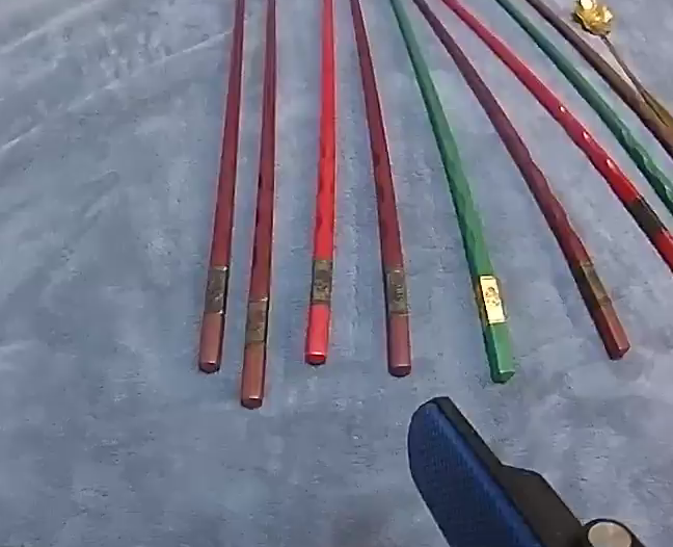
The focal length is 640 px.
Input: Of the spot at pixel <354, 38> and the spot at pixel <263, 414>, which sits deeper in the scene?
Output: spot at pixel <354, 38>
Input: what depth is the spot at pixel <528, 262> at
Measure in metres. Just the number.
Output: 0.249
Input: Looking at this photo, what's the depth of the spot at pixel <545, 60>? Measure in metres. Just the number.
Output: 0.320
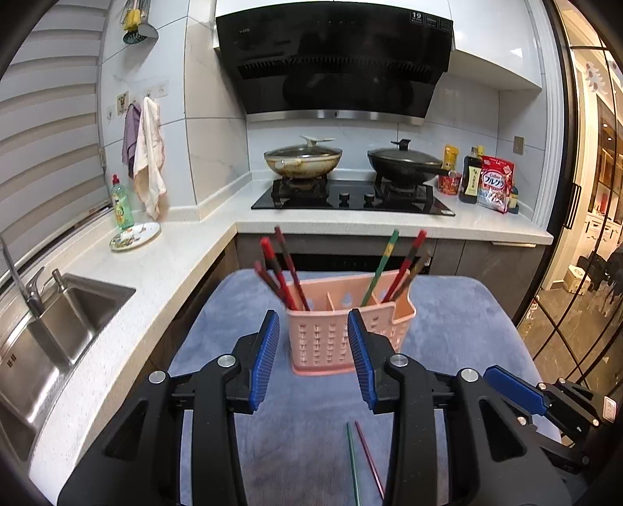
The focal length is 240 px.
Input: Of the spot at pixel <267, 331> and the spot at pixel <480, 385>, which sits deeper in the scene?
Output: spot at pixel <267, 331>
Input: what depth is the spot at pixel <217, 119> at
Measure in metres. Just the number.
Output: 0.802
Input: Looking at this photo, what's the depth of the spot at pixel <421, 380>? Measure in metres. Just the number.
Output: 0.063
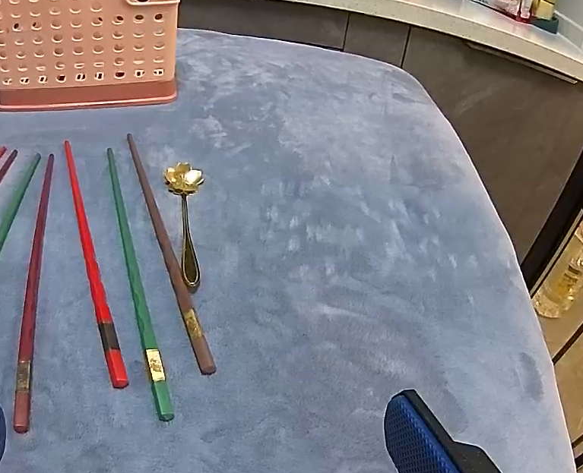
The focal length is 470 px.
Input: Of the spot at pixel <173, 33> and the spot at pixel <32, 367>, which sits deeper in the scene?
Output: spot at pixel <173, 33>
Input: what depth is the spot at pixel <265, 158> at
Measure in metres. Just the number.
Output: 0.396
Input: Looking at this photo, what's the depth of the spot at pixel <581, 437>? Measure in metres. Just the number.
Output: 0.941
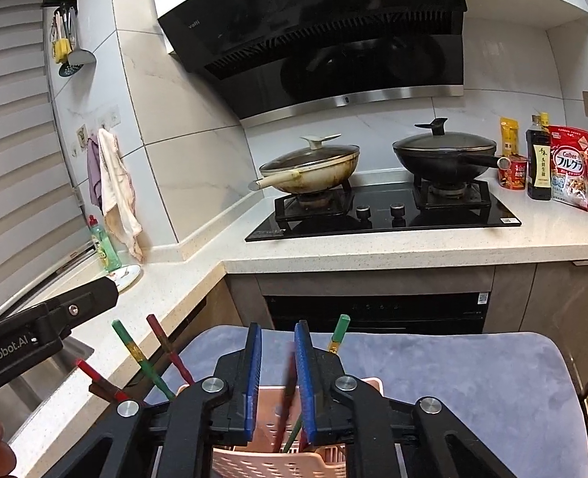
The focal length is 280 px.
Input: Of the spot at pixel <285, 416> and the spot at pixel <214, 276>, which sits deeper in the scene?
Output: spot at pixel <214, 276>
Input: what depth is the spot at pixel <308, 126> at
Measure in metres. Just the number.
Output: 1.067
Input: Looking at this photo, what's the depth of the spot at pixel <283, 328>? Measure in metres. Just the number.
Output: 0.776
